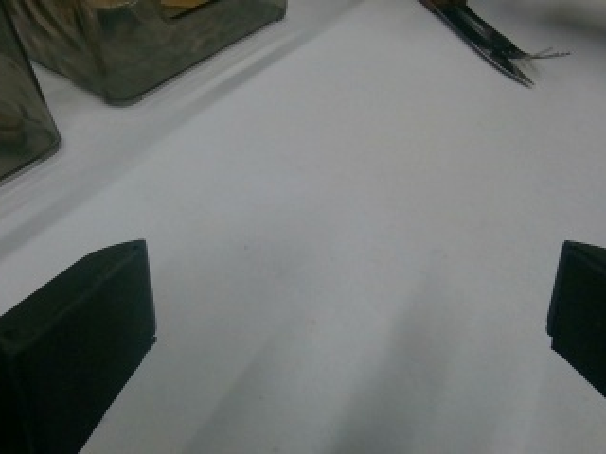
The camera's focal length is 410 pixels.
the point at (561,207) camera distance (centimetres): 19.6
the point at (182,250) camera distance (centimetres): 15.8
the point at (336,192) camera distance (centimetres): 18.7
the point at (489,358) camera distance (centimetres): 14.4
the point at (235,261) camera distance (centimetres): 15.7
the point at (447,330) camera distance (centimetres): 14.9
